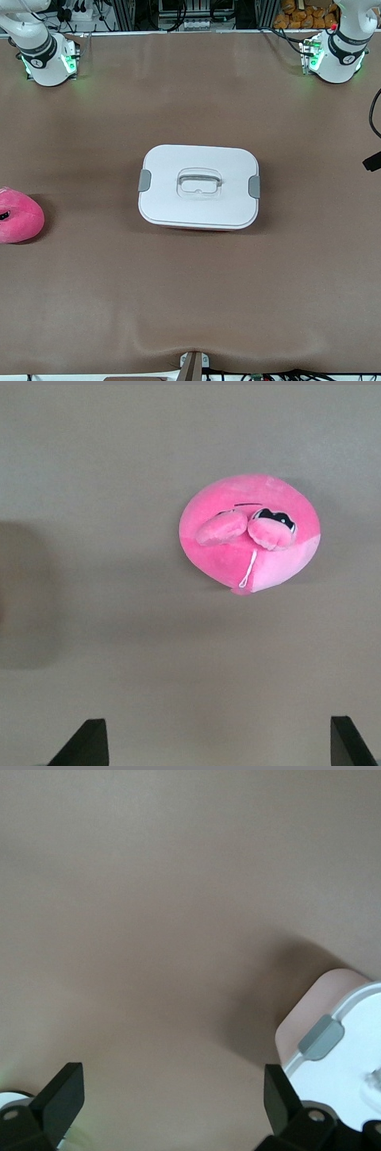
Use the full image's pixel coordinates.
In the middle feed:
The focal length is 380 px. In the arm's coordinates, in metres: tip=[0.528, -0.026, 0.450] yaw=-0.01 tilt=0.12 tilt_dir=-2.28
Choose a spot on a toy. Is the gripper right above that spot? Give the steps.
Toy: pixel (251, 534)
Where the gripper would land: (252, 580)
Offset right in the image ≈ 0.001 m
Offset up in the image ≈ 0.062 m
Image right, in the arm's axes = (cos(yaw), sin(yaw)) = (cos(-0.01), sin(-0.01)) = (1.000, -0.010)
Image up, in the arm's axes = (-sin(yaw), cos(yaw)) = (0.010, 1.000)
Move = offset right × image right + offset up × image up = 0.001 × (1.000, -0.010) + 0.062 × (0.010, 1.000) = (0.002, 0.062) m
New position = tip + move = (0.528, -0.026) + (0.002, 0.062) = (0.530, 0.036) m
Distance to move = √(0.002² + 0.062²) = 0.062 m
Lined up (within 0.02 m)? 0.062 ≥ 0.02, so no
